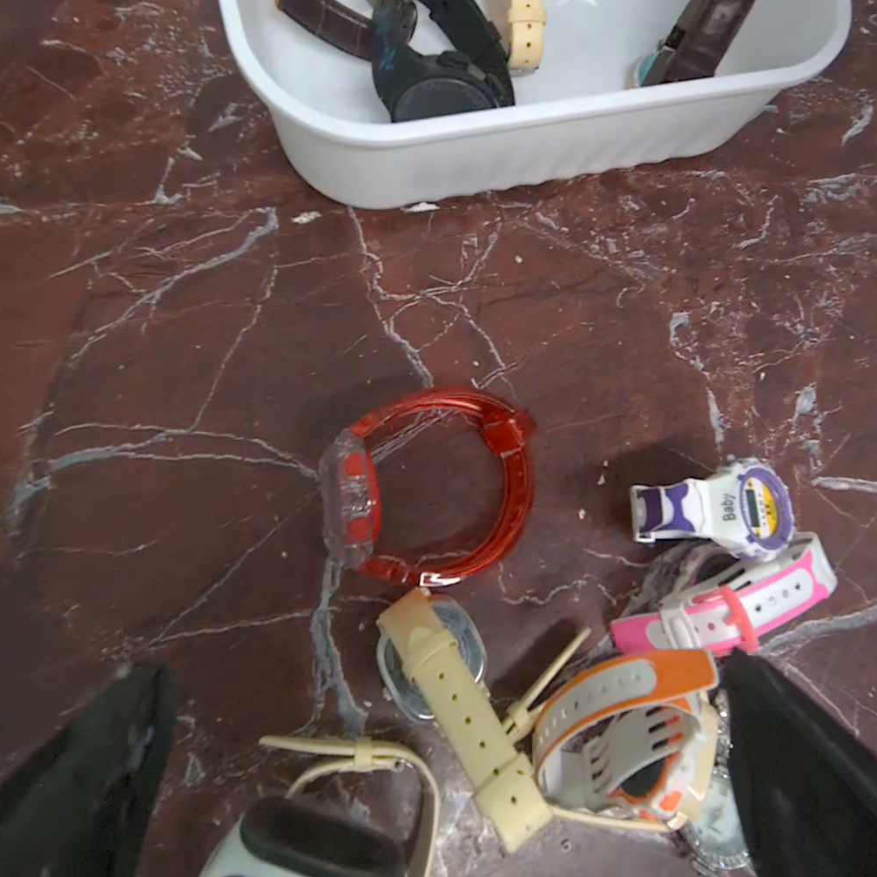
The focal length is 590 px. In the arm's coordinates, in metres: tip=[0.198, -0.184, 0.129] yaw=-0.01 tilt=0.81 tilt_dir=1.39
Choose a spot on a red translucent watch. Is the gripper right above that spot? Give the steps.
Red translucent watch: pixel (435, 494)
Spot straight below the gripper: (392, 625)
Gap right in the image: about 0.017 m
Gap up in the image: about 0.042 m
Image right, in the arm's axes = (cos(yaw), sin(yaw)) = (cos(-0.01), sin(-0.01)) = (1.000, -0.010)
Image up, in the arm's axes = (-sin(yaw), cos(yaw)) = (0.010, 1.000)
Move = gap right * image right + gap up * image up = 0.017 * (1.000, -0.010) + 0.042 * (0.010, 1.000) = (0.017, 0.042) m
New position = tip + move = (0.198, -0.184) + (0.017, 0.042) = (0.215, -0.142) m
Length of the move = sqrt(0.017^2 + 0.042^2) = 0.045 m
Lined up (within 0.02 m)? 0.045 >= 0.02, so no
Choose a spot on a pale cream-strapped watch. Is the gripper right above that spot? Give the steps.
Pale cream-strapped watch: pixel (445, 665)
Spot straight below the gripper: (392, 625)
Gap right in the image: about 0.014 m
Gap up in the image: about -0.010 m
Image right, in the arm's axes = (cos(yaw), sin(yaw)) = (cos(-0.01), sin(-0.01)) = (1.000, -0.010)
Image up, in the arm's axes = (-sin(yaw), cos(yaw)) = (0.010, 1.000)
Move = gap right * image right + gap up * image up = 0.014 * (1.000, -0.010) + (-0.010) * (0.010, 1.000) = (0.014, -0.010) m
New position = tip + move = (0.198, -0.184) + (0.014, -0.010) = (0.212, -0.194) m
Length of the move = sqrt(0.014^2 + (-0.010)^2) = 0.017 m
Lined up (within 0.02 m)? 0.017 < 0.02, so yes
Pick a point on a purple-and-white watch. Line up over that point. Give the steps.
Purple-and-white watch: pixel (735, 506)
Spot straight below the gripper: (392, 625)
Gap right in the image: about 0.113 m
Gap up in the image: about 0.035 m
Image right, in the arm's axes = (cos(yaw), sin(yaw)) = (cos(-0.01), sin(-0.01)) = (1.000, -0.010)
Image up, in the arm's axes = (-sin(yaw), cos(yaw)) = (0.010, 1.000)
Move = gap right * image right + gap up * image up = 0.113 * (1.000, -0.010) + 0.035 * (0.010, 1.000) = (0.113, 0.034) m
New position = tip + move = (0.198, -0.184) + (0.113, 0.034) = (0.311, -0.150) m
Length of the move = sqrt(0.113^2 + 0.034^2) = 0.118 m
Lined up before moving (within 0.02 m)? 0.118 >= 0.02, so no
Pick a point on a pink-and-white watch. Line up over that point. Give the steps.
Pink-and-white watch: pixel (735, 601)
Spot straight below the gripper: (392, 625)
Gap right in the image: about 0.108 m
Gap up in the image: about 0.007 m
Image right, in the arm's axes = (cos(yaw), sin(yaw)) = (cos(-0.01), sin(-0.01)) = (1.000, -0.010)
Image up, in the arm's axes = (-sin(yaw), cos(yaw)) = (0.010, 1.000)
Move = gap right * image right + gap up * image up = 0.108 * (1.000, -0.010) + 0.007 * (0.010, 1.000) = (0.108, 0.006) m
New position = tip + move = (0.198, -0.184) + (0.108, 0.006) = (0.306, -0.178) m
Length of the move = sqrt(0.108^2 + 0.006^2) = 0.108 m
Lined up before moving (within 0.02 m)? 0.108 >= 0.02, so no
